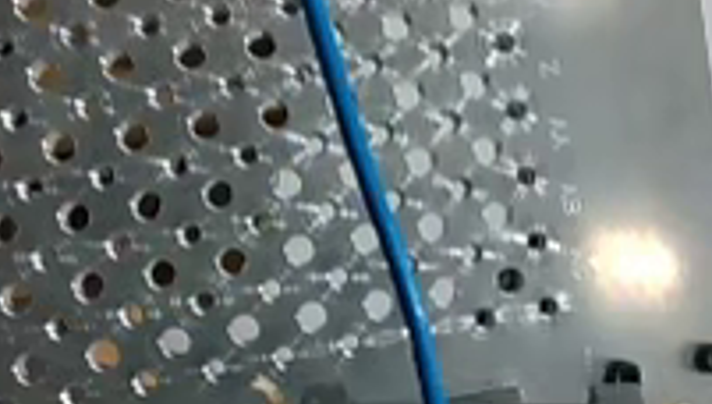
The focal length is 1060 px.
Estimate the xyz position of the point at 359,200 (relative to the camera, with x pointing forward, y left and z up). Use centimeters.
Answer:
(31.5, -0.1, 0.0)

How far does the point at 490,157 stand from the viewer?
0.32m

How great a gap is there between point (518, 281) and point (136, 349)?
11.3 cm

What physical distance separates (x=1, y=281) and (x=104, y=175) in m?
0.04

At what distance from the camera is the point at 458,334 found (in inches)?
12.36

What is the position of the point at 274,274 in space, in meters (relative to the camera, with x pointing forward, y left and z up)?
(0.313, 0.024, -0.021)

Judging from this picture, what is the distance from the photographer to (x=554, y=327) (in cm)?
31.6

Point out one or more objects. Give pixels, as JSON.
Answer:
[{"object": "blue cable", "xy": [363, 147]}]

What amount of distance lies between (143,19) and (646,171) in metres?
0.15

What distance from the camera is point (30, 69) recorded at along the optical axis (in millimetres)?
313

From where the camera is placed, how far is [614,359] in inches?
12.45

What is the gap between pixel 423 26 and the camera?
31.8cm

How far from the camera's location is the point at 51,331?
1.019 feet

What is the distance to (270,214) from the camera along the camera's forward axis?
0.31m

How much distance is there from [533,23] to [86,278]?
149 mm
